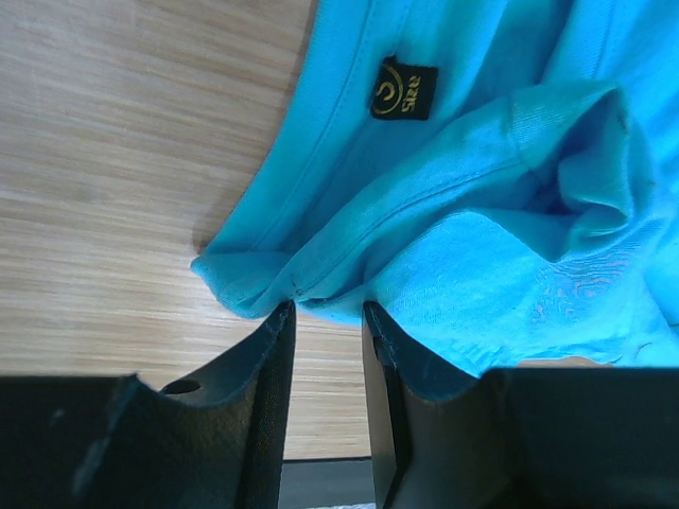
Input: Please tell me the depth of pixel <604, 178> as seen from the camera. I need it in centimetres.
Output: Somewhere near 12.1 cm.
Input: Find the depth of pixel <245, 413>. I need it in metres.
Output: Roughly 0.061 m from the viewpoint.
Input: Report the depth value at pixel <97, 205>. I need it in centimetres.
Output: Depth: 13.1 cm.
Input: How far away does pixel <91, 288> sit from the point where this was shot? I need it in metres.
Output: 0.156 m from the camera.
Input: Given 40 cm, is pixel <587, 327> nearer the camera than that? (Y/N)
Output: Y
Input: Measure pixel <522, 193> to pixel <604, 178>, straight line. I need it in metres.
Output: Roughly 0.024 m.
